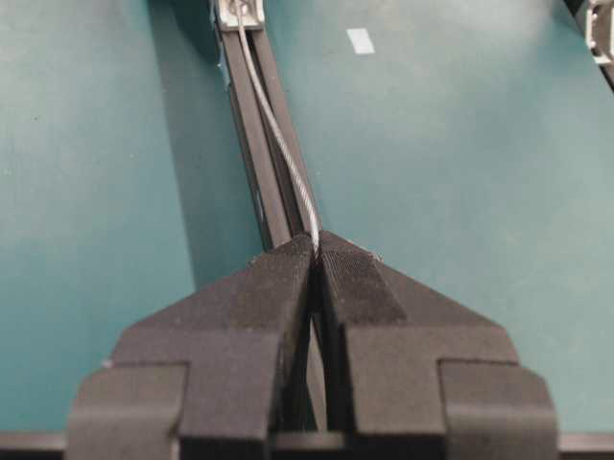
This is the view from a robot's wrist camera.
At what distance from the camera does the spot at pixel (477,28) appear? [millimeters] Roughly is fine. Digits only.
339
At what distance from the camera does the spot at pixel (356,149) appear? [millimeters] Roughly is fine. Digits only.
288
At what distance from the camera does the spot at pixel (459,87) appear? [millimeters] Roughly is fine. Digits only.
316
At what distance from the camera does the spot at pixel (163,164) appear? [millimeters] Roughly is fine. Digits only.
270
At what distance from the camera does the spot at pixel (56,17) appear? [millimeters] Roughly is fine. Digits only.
304
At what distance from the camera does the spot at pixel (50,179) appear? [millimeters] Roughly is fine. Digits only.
259
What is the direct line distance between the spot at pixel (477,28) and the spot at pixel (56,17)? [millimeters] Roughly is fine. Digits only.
224
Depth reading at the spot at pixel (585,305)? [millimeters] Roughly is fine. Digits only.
103
